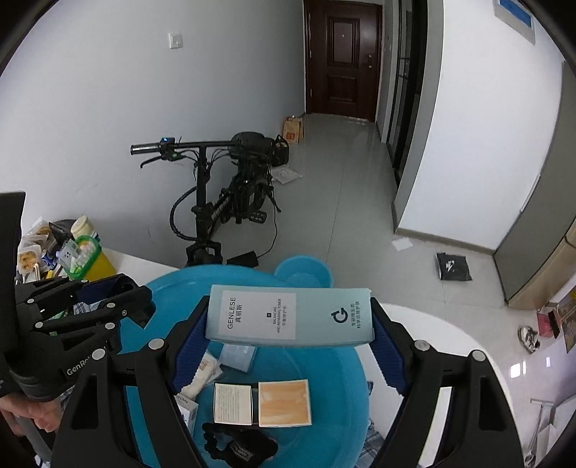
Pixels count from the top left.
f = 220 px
Question: Tell me how far into the scene the spot at pixel 444,294 sits, measured from the camera.
Answer: Seen from the camera, the spot at pixel 444,294 lies at a depth of 3.6 ft.

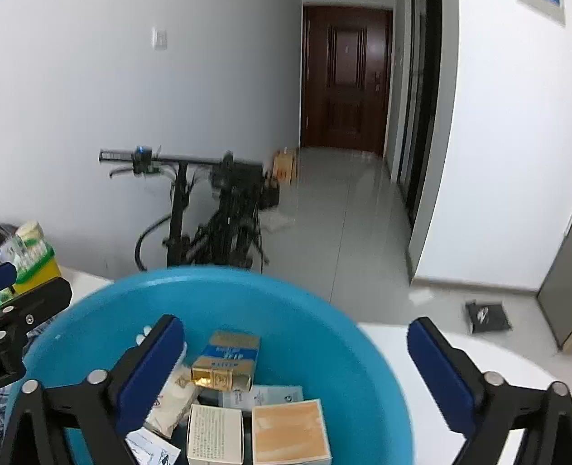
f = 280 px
Question: Tell me how far into the scene the spot at pixel 396,300 sits, measured from the camera.
Answer: Seen from the camera, the spot at pixel 396,300 lies at a depth of 4.6 ft.

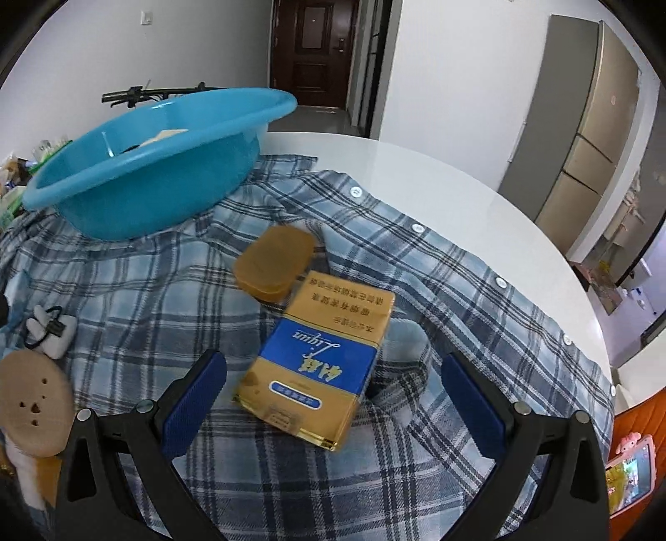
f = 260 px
Question: Tell me how far into the scene the spot at pixel 379,371 sits, measured from the camera.
Answer: Seen from the camera, the spot at pixel 379,371 lies at a depth of 0.4 ft.

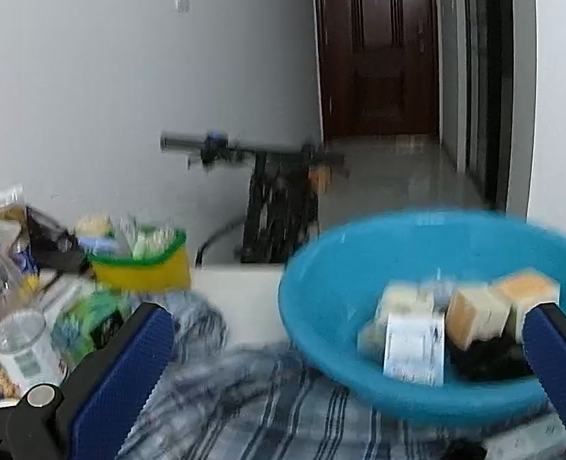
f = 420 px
Question: Tell me how far into the scene the spot at pixel 199,95 sits, measured from the camera.
Answer: Seen from the camera, the spot at pixel 199,95 lies at a depth of 4.8 ft.

